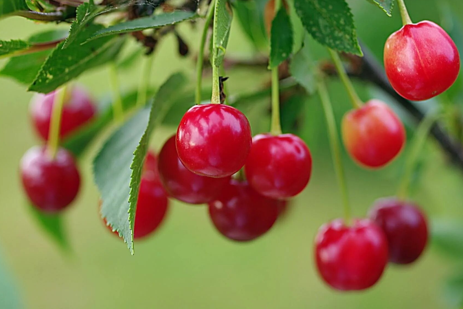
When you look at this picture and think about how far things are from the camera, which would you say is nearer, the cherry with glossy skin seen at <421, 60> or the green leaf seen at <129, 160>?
The cherry with glossy skin.
